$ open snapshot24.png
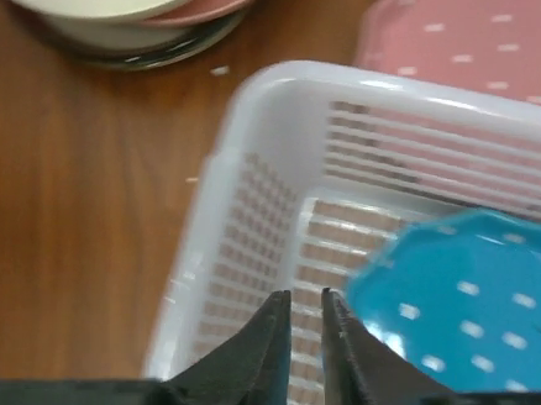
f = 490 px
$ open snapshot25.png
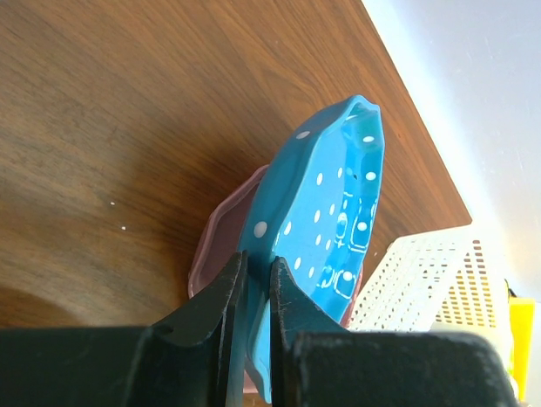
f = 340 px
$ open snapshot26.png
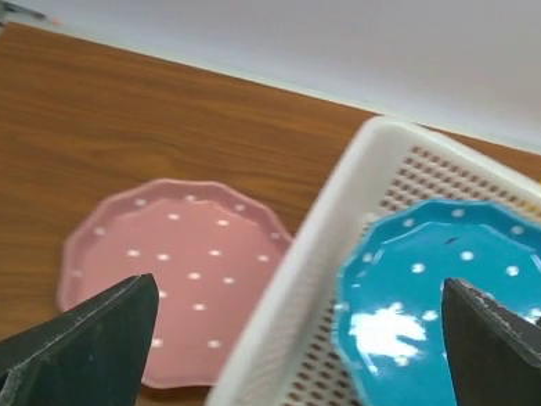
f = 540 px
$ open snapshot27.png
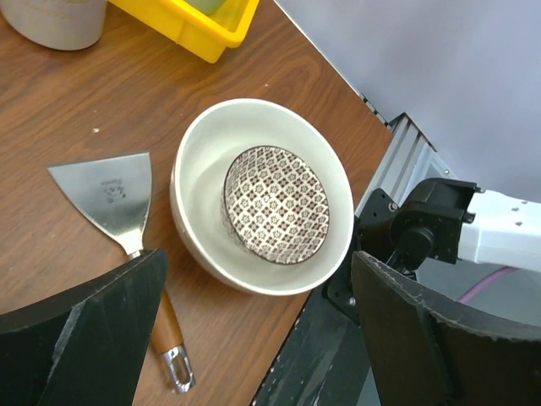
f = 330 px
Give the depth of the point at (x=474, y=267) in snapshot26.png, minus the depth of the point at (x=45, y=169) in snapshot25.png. 9 in
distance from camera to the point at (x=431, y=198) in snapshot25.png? 20 in
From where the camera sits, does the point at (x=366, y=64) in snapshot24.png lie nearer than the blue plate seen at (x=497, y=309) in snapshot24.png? no
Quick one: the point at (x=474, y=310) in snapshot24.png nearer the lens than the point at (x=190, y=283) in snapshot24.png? no
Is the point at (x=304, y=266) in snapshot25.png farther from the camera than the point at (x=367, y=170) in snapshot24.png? no
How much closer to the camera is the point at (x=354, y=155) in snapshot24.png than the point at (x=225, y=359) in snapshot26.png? 5 in
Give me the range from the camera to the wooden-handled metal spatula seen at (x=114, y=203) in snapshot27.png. 12 in
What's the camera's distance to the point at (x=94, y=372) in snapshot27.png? 4 in
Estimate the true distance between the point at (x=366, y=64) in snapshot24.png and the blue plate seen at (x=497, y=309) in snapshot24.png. 7 in
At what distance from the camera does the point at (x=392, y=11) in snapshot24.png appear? 14 in
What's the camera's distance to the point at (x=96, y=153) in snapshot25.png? 8 in
